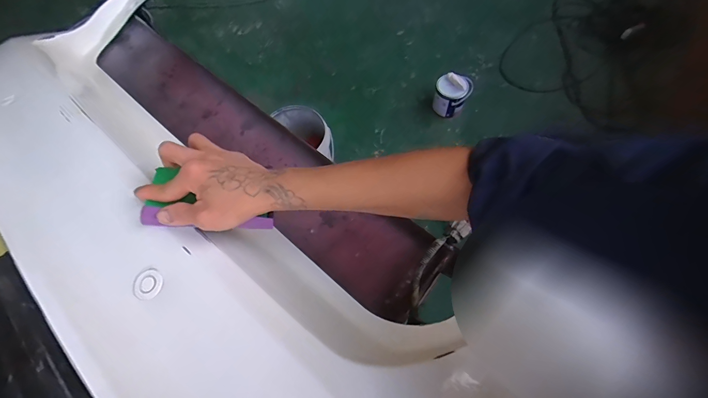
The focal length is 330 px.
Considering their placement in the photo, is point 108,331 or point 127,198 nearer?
point 108,331

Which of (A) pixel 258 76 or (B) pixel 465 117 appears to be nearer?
(B) pixel 465 117

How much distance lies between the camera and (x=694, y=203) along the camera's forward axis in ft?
0.721

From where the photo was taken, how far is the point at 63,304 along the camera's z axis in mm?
334

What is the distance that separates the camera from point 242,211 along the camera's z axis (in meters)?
0.334

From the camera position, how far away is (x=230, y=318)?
32.0cm

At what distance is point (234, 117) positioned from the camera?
71.9cm

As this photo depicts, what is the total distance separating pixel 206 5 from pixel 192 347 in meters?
2.352

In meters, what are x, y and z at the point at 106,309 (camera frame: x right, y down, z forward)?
(-0.246, 0.110, 0.326)

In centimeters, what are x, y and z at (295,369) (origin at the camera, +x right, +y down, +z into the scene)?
(-5.2, 15.4, 29.5)

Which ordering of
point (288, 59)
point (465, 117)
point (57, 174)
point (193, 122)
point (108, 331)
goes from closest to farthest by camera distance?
1. point (108, 331)
2. point (57, 174)
3. point (193, 122)
4. point (465, 117)
5. point (288, 59)

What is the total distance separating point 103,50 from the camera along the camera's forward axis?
0.779 metres

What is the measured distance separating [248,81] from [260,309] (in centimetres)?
185.4

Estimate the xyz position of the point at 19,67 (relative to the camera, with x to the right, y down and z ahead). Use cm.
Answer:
(-60.6, -23.8, 59.4)

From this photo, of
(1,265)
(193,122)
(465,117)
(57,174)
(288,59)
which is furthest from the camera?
(288,59)

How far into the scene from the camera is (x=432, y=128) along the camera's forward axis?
1.627 metres

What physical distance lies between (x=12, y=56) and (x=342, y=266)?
2.443 ft

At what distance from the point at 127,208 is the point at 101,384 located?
18.2 centimetres

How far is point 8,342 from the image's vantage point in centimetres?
32.8

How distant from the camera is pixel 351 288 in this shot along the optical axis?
0.561m

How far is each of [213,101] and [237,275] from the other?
52.6cm

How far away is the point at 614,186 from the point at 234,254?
35.9cm

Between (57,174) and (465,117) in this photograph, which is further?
(465,117)
